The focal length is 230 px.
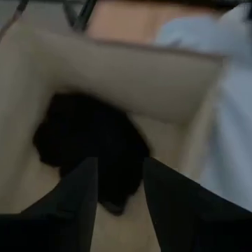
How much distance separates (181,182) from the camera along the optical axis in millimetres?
80

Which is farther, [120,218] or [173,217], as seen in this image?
[120,218]

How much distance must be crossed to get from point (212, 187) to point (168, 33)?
1.176 ft

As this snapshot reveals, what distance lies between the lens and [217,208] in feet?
0.207

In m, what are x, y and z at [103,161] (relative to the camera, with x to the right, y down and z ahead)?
(-0.037, 0.057, 0.364)

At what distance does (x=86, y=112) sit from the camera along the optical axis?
1.320 feet

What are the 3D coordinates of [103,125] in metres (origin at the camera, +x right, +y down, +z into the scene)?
(-0.040, -0.001, 0.389)

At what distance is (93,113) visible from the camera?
39.9 cm

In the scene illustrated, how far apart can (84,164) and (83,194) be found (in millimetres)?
26

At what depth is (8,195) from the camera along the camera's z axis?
35.5cm

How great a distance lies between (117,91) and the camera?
1.129 feet

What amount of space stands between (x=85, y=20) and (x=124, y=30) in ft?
0.339

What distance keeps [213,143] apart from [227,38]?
0.870 feet

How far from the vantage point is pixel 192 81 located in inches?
10.54

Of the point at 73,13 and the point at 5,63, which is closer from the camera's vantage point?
the point at 5,63

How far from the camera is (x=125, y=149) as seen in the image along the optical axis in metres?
0.370

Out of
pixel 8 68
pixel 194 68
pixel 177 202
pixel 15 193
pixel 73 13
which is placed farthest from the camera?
pixel 73 13
